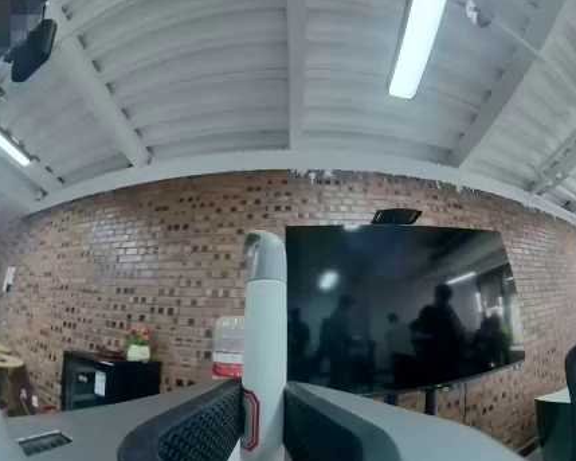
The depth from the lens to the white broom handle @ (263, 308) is 91 mm.
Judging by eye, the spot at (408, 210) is 1037 mm from the camera.
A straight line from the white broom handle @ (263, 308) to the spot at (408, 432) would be 79 mm long.
